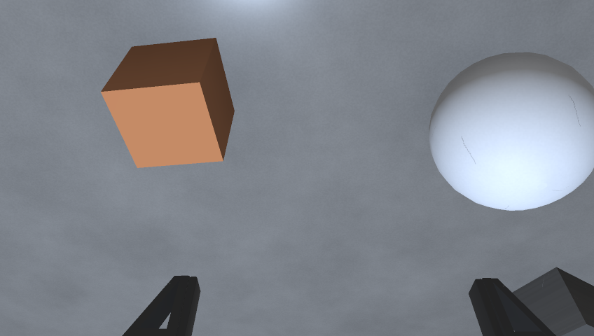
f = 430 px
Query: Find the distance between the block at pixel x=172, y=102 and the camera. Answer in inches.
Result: 5.7 in.
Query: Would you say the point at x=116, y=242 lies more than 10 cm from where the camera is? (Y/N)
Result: Y.
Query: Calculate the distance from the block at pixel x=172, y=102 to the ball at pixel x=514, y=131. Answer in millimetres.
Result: Approximately 110 mm.
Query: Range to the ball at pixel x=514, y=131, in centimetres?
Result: The camera is 13.0 cm from the ball at pixel x=514, y=131.
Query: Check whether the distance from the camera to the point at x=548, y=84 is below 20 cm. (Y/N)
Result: Y.
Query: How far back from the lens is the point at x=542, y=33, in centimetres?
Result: Roughly 16.1 cm from the viewpoint.
